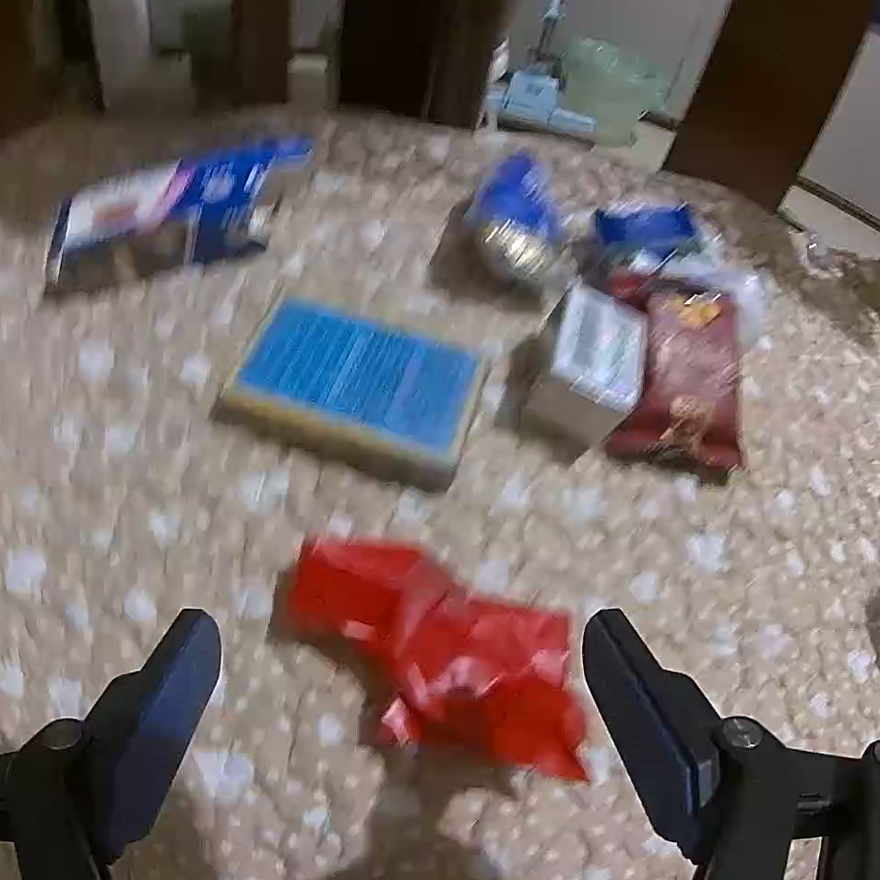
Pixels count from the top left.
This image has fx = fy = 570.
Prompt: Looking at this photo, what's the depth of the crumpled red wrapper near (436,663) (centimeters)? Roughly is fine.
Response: 15 centimetres

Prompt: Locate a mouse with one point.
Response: not in this picture

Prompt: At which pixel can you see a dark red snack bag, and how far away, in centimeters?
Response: (686,368), 21 centimetres

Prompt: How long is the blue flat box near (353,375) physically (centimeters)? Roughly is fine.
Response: 8 centimetres

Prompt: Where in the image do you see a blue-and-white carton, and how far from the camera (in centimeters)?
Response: (168,217), 22 centimetres

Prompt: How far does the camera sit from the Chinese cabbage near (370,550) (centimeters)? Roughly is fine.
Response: not found

